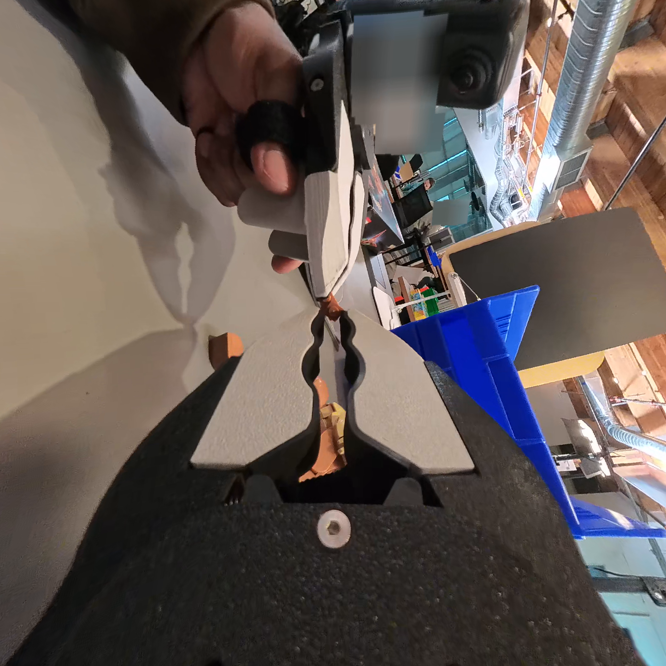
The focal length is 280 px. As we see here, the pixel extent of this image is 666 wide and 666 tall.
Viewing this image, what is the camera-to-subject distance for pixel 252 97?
14.9cm

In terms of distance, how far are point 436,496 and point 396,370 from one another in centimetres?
3.9

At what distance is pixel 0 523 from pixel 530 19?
702.5cm

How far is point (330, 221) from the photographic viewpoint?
0.130 meters

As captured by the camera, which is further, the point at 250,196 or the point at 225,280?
the point at 225,280

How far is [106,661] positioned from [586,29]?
4071mm

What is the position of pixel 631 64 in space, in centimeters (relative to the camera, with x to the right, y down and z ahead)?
(298.2, -267.9, 280.1)

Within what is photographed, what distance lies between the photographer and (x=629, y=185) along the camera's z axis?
3640mm

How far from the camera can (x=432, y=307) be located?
2149mm

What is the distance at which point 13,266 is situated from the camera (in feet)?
0.382

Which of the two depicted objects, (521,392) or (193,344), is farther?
(521,392)

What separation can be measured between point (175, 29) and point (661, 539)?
828.7 cm

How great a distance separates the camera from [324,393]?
0.688ft

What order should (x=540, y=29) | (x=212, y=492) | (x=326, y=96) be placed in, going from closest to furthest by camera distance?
(x=212, y=492) → (x=326, y=96) → (x=540, y=29)

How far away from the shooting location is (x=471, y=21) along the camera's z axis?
136 millimetres

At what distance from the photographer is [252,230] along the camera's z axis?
27.7 cm

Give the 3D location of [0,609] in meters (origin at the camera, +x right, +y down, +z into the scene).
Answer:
(-0.103, 0.086, 0.090)

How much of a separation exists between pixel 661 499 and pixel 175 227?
612.4cm

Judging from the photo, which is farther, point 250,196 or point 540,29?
point 540,29

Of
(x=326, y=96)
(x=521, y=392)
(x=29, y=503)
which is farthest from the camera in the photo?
(x=521, y=392)

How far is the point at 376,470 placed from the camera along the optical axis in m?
0.071

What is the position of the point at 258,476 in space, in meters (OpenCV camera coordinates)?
(-0.016, 0.031, 0.061)

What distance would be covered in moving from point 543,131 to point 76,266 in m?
6.705
